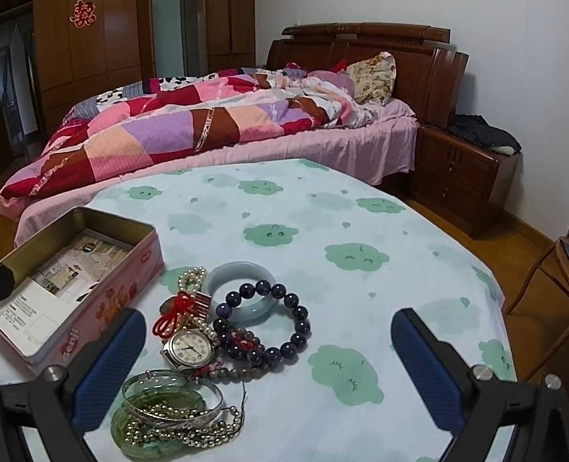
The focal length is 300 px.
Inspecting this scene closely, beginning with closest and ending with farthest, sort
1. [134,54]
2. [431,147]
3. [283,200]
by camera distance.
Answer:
[283,200] → [431,147] → [134,54]

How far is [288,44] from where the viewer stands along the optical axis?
2.409 meters

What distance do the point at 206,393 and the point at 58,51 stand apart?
136.82 inches

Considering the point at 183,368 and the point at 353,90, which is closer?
the point at 183,368

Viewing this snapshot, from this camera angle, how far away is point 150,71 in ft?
8.359

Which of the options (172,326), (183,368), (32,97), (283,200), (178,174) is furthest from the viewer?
(32,97)

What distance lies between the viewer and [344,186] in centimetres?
45.1

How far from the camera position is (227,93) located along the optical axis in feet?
4.196

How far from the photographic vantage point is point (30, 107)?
2.974 m

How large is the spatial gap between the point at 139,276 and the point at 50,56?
3.347 m

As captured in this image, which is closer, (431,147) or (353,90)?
(431,147)

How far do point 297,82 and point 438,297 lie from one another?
157.7cm

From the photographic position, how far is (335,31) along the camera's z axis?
1943mm

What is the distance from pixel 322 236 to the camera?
35.5 centimetres

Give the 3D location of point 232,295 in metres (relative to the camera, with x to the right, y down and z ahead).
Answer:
(-0.044, 0.055, 0.245)

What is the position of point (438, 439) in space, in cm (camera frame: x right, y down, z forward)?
(11.0, 14.4, 14.6)

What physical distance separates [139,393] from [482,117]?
1.951 metres

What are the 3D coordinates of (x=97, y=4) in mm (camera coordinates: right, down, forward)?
(-1892, -2370, 1904)

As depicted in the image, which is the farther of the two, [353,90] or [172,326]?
[353,90]

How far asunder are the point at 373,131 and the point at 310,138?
37.1 cm

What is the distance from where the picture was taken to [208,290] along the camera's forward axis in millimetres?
269

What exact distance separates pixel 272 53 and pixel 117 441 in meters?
3.146

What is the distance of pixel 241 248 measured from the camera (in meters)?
0.338
